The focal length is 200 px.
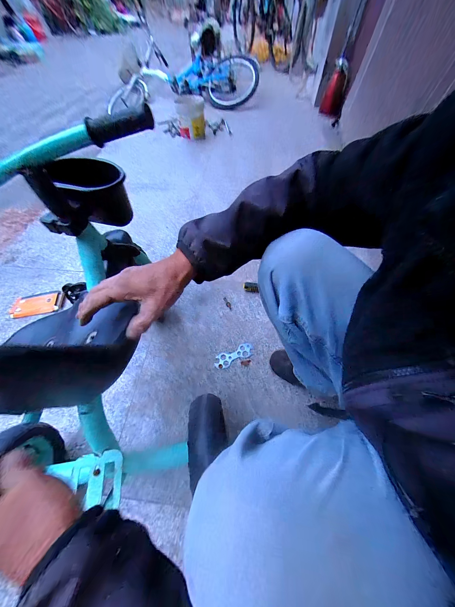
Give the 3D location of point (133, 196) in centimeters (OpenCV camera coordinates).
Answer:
(-47.7, -54.3, 102.0)

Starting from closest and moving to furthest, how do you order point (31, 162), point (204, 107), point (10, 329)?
point (31, 162) < point (10, 329) < point (204, 107)

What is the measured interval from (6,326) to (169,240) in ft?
2.061

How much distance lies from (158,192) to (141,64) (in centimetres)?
149.4

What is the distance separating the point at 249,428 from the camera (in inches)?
8.31

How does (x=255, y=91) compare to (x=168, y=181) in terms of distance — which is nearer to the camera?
(x=168, y=181)

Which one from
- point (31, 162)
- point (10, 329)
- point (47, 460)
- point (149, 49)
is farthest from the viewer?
point (149, 49)

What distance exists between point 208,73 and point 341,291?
2.124 metres

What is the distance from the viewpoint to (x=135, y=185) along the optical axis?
107.1 centimetres

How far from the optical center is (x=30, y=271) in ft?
2.544

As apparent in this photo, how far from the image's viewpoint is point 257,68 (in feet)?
5.321

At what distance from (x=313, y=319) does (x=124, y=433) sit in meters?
0.536

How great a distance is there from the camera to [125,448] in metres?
0.484

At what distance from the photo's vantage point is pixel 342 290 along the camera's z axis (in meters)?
0.262

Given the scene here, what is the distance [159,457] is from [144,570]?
0.857 ft

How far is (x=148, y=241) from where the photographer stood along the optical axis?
87.4cm

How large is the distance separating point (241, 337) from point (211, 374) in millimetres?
145

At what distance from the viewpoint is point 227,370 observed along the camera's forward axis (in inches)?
22.97

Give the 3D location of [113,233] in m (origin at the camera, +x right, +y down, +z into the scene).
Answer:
(-0.284, -0.174, 0.499)

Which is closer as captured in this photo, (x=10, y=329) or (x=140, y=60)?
(x=10, y=329)

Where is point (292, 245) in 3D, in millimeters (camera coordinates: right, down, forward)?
(91, -82, 283)

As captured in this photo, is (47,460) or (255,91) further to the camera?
(255,91)

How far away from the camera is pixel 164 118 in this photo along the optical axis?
55.01 inches
